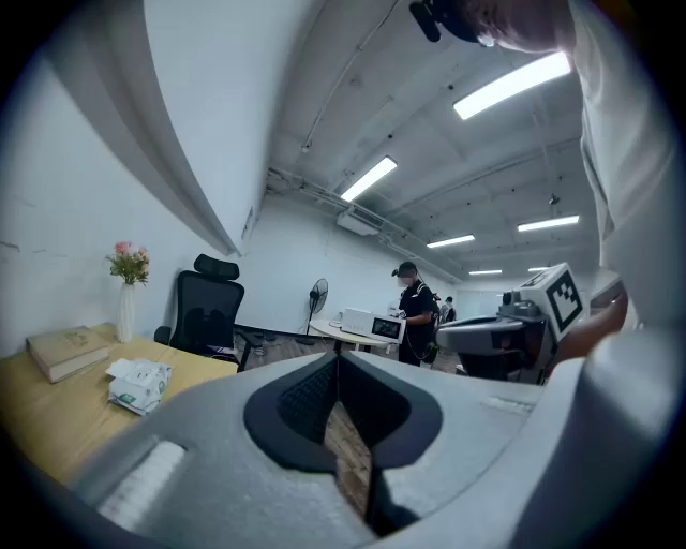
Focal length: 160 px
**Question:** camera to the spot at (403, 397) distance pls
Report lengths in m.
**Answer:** Somewhere near 0.051 m.

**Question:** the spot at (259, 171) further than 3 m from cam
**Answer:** No.

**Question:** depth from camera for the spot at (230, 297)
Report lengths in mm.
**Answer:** I'd say 1174 mm.

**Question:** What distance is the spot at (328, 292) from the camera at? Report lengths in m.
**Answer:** 3.820 m from the camera.

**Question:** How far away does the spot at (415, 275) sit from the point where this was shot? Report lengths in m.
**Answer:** That's 1.611 m.

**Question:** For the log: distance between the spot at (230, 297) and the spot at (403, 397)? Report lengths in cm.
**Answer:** About 146.0 cm.

